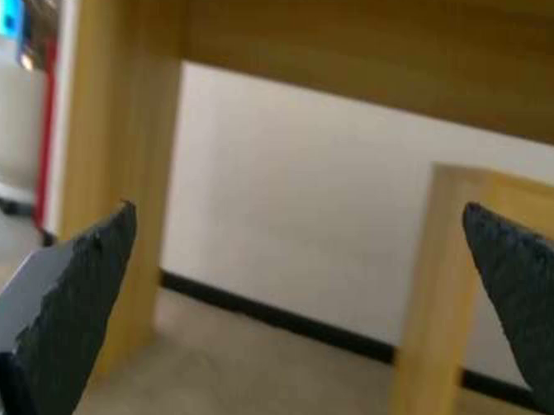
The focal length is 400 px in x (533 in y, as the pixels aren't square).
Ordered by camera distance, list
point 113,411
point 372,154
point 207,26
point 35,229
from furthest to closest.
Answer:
point 35,229 → point 372,154 → point 207,26 → point 113,411

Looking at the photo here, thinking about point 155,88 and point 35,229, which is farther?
point 35,229

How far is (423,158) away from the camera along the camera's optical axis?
124.4 cm

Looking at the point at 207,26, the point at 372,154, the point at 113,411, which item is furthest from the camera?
the point at 372,154

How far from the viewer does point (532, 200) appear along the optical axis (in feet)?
1.860

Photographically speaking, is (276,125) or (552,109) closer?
(552,109)

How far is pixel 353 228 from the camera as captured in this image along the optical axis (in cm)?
130.0

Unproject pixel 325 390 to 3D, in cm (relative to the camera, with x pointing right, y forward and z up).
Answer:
(13.2, 109.5, -37.7)

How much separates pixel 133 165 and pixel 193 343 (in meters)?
0.457

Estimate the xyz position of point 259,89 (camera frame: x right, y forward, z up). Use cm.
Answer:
(-5.9, 132.5, 29.1)

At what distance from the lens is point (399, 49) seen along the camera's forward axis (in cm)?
93.3

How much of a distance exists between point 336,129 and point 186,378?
71.8cm

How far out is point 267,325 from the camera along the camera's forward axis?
1.400m

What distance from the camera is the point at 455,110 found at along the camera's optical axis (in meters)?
0.922

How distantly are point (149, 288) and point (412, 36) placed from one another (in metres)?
0.814

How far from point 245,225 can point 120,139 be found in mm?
600

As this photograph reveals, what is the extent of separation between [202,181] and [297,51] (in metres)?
0.552

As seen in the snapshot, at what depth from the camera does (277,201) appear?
1.342 meters

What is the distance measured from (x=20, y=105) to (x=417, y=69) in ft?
5.364

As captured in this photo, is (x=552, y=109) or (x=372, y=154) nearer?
(x=552, y=109)

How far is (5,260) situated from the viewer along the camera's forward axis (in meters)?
1.365

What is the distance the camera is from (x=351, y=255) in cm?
130.7

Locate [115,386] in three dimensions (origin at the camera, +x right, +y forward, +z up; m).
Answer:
(-0.373, 0.906, -0.309)
